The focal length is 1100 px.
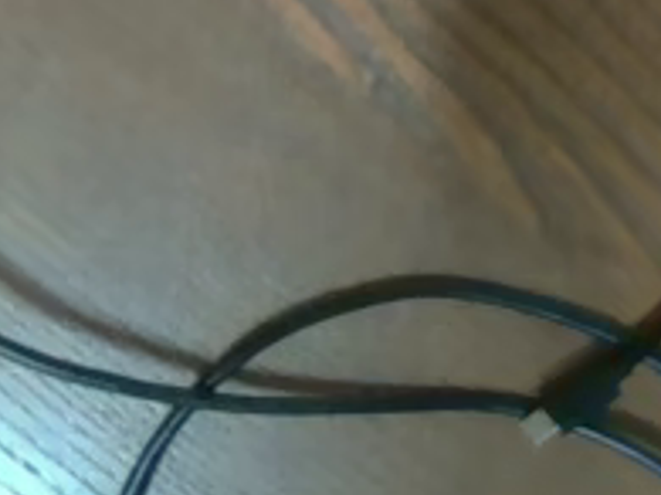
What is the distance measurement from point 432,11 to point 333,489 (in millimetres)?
130

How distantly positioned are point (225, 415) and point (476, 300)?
0.238ft

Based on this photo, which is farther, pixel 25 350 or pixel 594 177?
pixel 594 177

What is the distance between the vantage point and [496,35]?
11.62 inches

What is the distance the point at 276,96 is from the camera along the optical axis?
293 mm

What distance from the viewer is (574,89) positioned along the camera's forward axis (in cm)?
29.6

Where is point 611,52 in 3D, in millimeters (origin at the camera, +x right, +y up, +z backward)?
(78, 54, -296)

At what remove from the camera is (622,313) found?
0.298 meters

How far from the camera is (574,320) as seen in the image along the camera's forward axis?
29.5 centimetres

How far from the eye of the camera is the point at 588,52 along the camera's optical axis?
0.296m

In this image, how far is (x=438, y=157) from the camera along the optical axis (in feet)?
0.968

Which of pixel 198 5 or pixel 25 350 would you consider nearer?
pixel 25 350

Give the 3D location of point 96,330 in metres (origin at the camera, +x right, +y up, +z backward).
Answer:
(-0.058, -0.021, -0.292)

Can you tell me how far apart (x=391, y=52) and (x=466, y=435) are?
0.343 feet

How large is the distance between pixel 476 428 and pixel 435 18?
0.363ft

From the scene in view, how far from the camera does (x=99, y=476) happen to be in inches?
11.54

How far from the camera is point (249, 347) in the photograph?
0.959ft

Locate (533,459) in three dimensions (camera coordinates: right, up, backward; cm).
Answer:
(5.6, -5.8, -29.7)

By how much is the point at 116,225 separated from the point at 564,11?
131 millimetres

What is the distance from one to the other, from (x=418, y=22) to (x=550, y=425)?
114 mm
